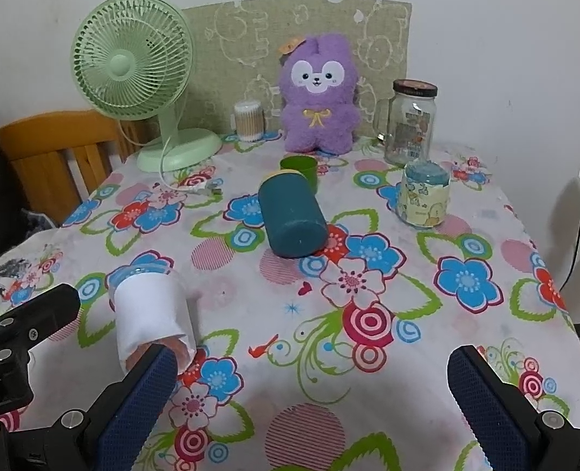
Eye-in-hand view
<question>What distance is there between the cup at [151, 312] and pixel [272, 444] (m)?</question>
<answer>0.133</answer>
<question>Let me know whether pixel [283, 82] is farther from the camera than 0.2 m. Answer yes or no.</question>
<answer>yes</answer>
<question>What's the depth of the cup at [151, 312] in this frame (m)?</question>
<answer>0.233</answer>
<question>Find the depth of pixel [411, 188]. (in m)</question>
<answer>0.365</answer>
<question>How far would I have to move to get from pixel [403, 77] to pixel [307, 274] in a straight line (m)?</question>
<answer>0.452</answer>
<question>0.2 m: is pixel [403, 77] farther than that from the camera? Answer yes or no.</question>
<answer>yes</answer>
